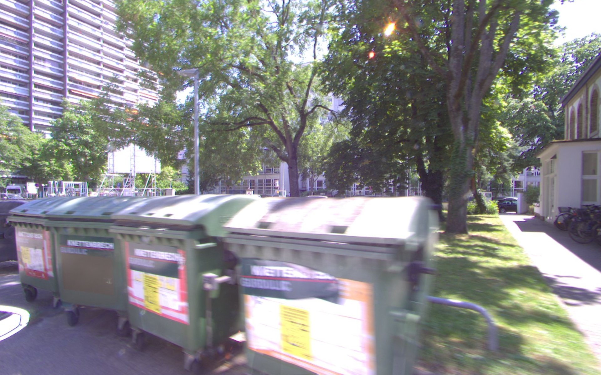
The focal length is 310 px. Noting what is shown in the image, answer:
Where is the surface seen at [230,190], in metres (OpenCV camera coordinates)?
(-13.52, -0.60, 59.42)

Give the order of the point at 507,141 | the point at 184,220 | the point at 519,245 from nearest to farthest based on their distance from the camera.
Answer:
the point at 184,220 < the point at 519,245 < the point at 507,141

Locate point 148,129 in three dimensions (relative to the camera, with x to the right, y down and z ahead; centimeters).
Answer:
(-632, -253, 1276)

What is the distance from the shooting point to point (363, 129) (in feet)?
64.8

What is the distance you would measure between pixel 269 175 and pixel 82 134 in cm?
3000

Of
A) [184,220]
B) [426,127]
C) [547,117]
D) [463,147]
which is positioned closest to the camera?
[184,220]

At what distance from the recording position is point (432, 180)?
1614 centimetres

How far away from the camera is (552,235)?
1177cm

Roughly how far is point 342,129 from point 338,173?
17.7ft

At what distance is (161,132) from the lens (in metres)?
11.2

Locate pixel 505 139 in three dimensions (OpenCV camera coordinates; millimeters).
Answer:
(12494, -3158, 18814)

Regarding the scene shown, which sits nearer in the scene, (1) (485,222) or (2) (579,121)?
(1) (485,222)

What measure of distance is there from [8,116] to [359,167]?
4467 centimetres

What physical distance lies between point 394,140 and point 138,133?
13686 millimetres

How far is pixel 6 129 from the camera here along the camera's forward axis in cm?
3597

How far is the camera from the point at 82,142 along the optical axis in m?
31.7

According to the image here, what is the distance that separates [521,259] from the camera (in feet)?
21.4

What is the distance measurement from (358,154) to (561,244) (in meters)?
11.9

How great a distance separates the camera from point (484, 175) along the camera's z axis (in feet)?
74.6

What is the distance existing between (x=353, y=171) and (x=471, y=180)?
8.41m

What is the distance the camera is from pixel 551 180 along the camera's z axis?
16209mm

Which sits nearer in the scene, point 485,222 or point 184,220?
point 184,220

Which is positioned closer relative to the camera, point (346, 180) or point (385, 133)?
point (385, 133)
